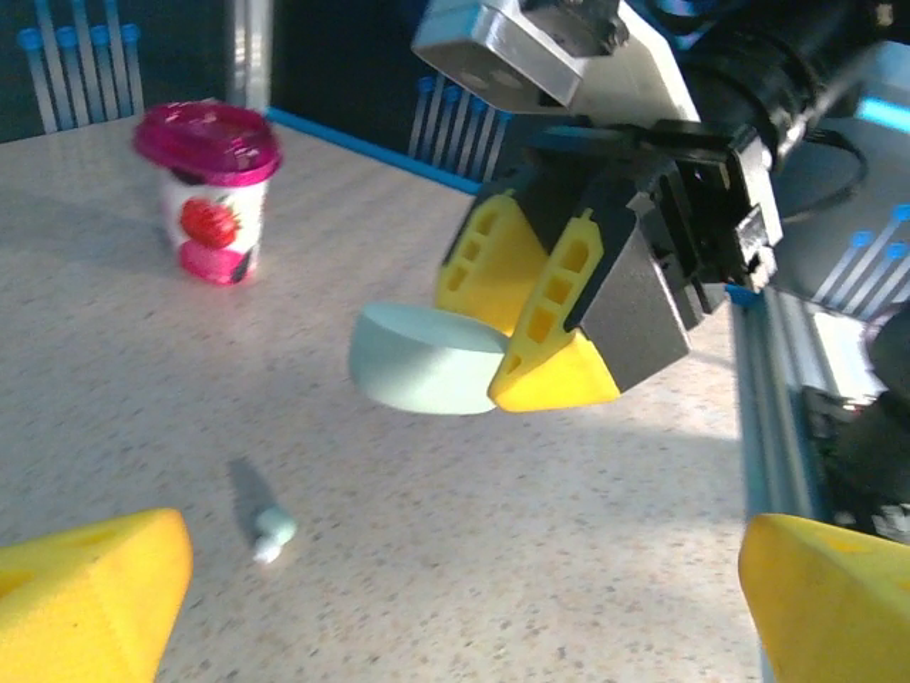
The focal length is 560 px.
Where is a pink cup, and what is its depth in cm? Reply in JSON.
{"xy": [213, 150], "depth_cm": 35.2}
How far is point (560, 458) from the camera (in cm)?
36.0
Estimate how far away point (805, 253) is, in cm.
63.1
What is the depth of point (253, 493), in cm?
28.9
